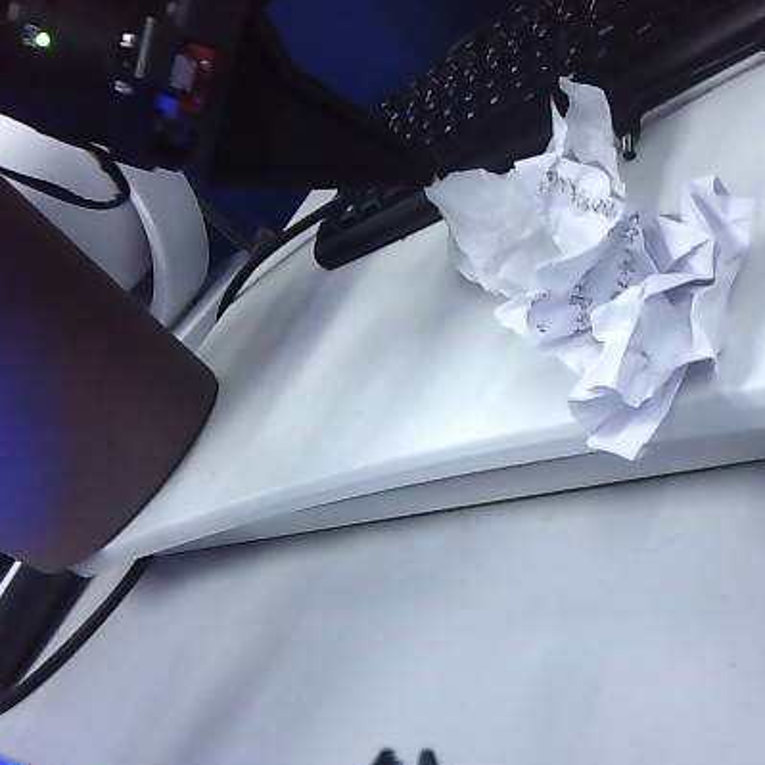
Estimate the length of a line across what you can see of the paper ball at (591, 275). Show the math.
Actual size: about 7.4 cm
Edges: (519, 334), (712, 177)
Apparent size = sqrt((712 - 519)^2 + (334 - 177)^2) = 249 px
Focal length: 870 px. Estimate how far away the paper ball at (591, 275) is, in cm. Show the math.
Distance = focal length * actual size / apparent size = 870 * 7.4 / 249 = 25.9 cm
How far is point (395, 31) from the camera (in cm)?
73.6
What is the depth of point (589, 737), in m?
0.266
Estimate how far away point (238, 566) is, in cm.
50.7
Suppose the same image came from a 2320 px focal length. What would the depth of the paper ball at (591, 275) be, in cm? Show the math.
Distance = focal length * actual size / apparent size = 2320 * 7.4 / 249 = 68.9 cm
